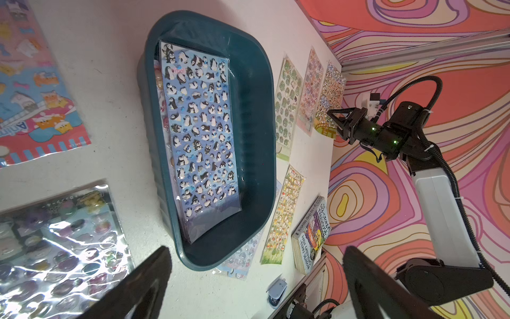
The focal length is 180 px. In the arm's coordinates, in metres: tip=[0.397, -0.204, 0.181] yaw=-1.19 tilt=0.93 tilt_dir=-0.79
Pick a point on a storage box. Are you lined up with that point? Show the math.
Storage box: at (256, 116)
Going straight down, the gripper lands at: (167, 206)
Gap right in the image: about 0.151 m
Gap up in the image: about 0.081 m
Image right, in the arm's axes = (cos(yaw), sin(yaw)) = (cos(-1.19), sin(-1.19)) = (0.372, -0.928)
Image up, in the arm's axes = (-sin(yaw), cos(yaw)) = (0.928, 0.372)
Move = gap right * image right + gap up * image up = 0.151 * (0.372, -0.928) + 0.081 * (0.928, 0.372) = (0.131, -0.110) m
Target = tip + move = (0.397, -0.204) + (0.131, -0.110) = (0.528, -0.314) m
Distance to move = sqrt(0.131^2 + (-0.110)^2) = 0.171 m
Lined up (within 0.02 m)? 0.171 >= 0.02, so no
